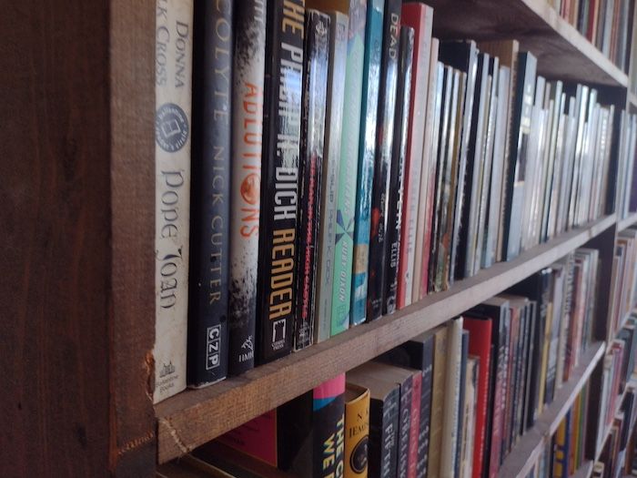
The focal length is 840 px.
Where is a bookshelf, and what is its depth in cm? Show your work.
Position in the image: (341, 350)
Opposite edges: (159, 437), (614, 218)
Apparent span = √((614 - 159)² + (437 - 218)²) = 505 px
Physical span ≈ 45.0 cm
Depth = focal length × physical span / apparent span = 840 × 45.0 / 505 = 74.9 cm
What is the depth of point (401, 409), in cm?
94.2
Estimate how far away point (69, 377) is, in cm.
59.2
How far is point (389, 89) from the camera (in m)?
0.819
